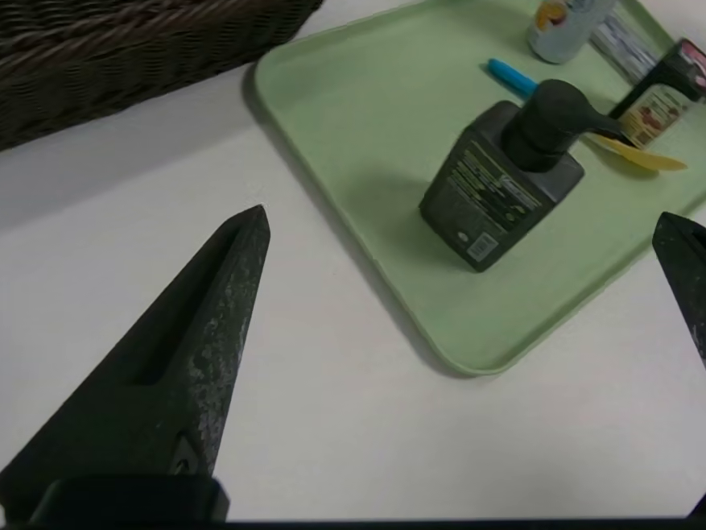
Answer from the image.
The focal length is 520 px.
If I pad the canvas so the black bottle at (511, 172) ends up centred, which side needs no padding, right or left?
left

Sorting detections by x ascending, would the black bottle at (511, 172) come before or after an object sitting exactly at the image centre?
after

